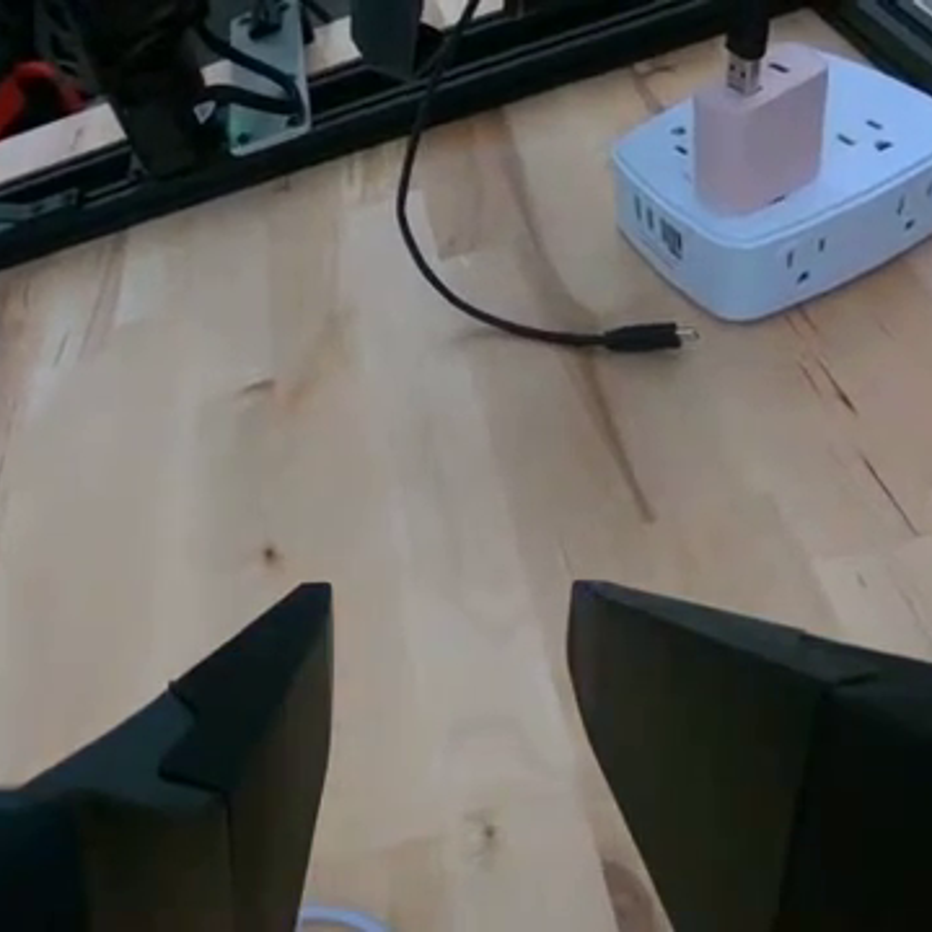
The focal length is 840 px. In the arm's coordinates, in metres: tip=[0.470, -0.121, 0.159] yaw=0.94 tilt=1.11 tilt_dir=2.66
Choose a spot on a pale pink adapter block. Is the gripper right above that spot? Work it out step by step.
Pale pink adapter block: pixel (759, 133)
Spot straight below the gripper: (580, 922)
Offset right in the picture: about 0.108 m
Offset up in the picture: about 0.223 m
Picture right, in the arm's axes = (cos(yaw), sin(yaw)) = (cos(0.94), sin(0.94)) = (0.590, 0.808)
Picture up, in the arm's axes = (-sin(yaw), cos(yaw)) = (-0.808, 0.590)
Move = offset right * picture right + offset up * picture up = 0.108 * (0.590, 0.808) + 0.223 * (-0.808, 0.590) = (-0.116, 0.219) m
Target = tip + move = (0.470, -0.121) + (-0.116, 0.219) = (0.354, 0.098) m
Length of the move = sqrt((-0.116)^2 + 0.219^2) = 0.248 m
Lined up (within 0.02 m)? 0.248 >= 0.02, so no
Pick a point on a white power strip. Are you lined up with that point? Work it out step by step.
White power strip: pixel (754, 262)
Spot straight below the gripper: (580, 922)
Offset right in the picture: about 0.101 m
Offset up in the picture: about 0.201 m
Picture right, in the arm's axes = (cos(yaw), sin(yaw)) = (cos(0.94), sin(0.94)) = (0.590, 0.808)
Picture up, in the arm's axes = (-sin(yaw), cos(yaw)) = (-0.808, 0.590)
Move = offset right * picture right + offset up * picture up = 0.101 * (0.590, 0.808) + 0.201 * (-0.808, 0.590) = (-0.103, 0.200) m
Target = tip + move = (0.470, -0.121) + (-0.103, 0.200) = (0.367, 0.079) m
Length of the move = sqrt((-0.103)^2 + 0.200^2) = 0.225 m
Lined up (within 0.02 m)? 0.225 >= 0.02, so no
